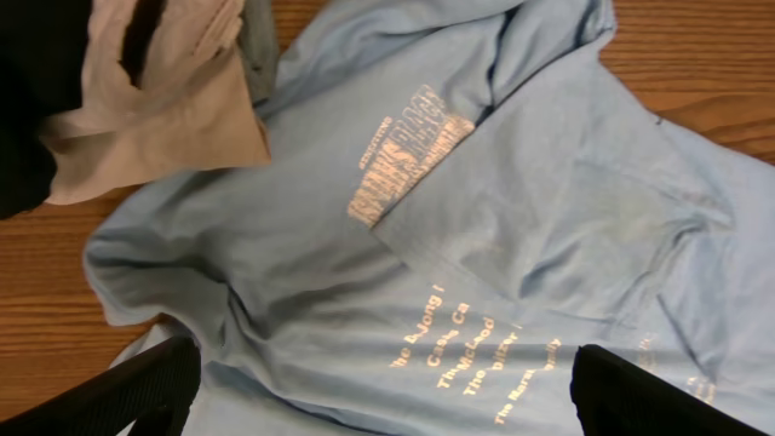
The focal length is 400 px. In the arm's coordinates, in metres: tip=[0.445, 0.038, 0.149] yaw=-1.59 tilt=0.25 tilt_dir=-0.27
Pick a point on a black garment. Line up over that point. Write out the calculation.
Black garment: pixel (44, 24)
Spot straight below the gripper: (372, 220)
Error right in the image: about -0.098 m
Error up in the image: about 0.083 m
Image right, in the arm's axes = (cos(yaw), sin(yaw)) = (cos(-1.59), sin(-1.59)) = (-0.019, -1.000)
Image up, in the arm's axes = (-sin(yaw), cos(yaw)) = (1.000, -0.019)
Move = error right * image right + error up * image up = -0.098 * (-0.019, -1.000) + 0.083 * (1.000, -0.019) = (0.085, 0.096) m
Target = tip + move = (0.445, 0.038) + (0.085, 0.096) = (0.530, 0.134) m
Distance to move = sqrt(0.085^2 + 0.096^2) = 0.128 m
Lined up before moving (within 0.02 m)? 0.128 >= 0.02, so no
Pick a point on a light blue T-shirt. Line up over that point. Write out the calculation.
Light blue T-shirt: pixel (486, 222)
Spot straight below the gripper: (372, 220)
Error right in the image: about 0.072 m
Error up in the image: about -0.002 m
Image right, in the arm's axes = (cos(yaw), sin(yaw)) = (cos(-1.59), sin(-1.59)) = (-0.019, -1.000)
Image up, in the arm's axes = (-sin(yaw), cos(yaw)) = (1.000, -0.019)
Move = error right * image right + error up * image up = 0.072 * (-0.019, -1.000) + (-0.002) * (1.000, -0.019) = (-0.003, -0.072) m
Target = tip + move = (0.445, 0.038) + (-0.003, -0.072) = (0.442, -0.034) m
Distance to move = sqrt((-0.003)^2 + (-0.072)^2) = 0.072 m
Lined up before moving (within 0.02 m)? 0.072 >= 0.02, so no
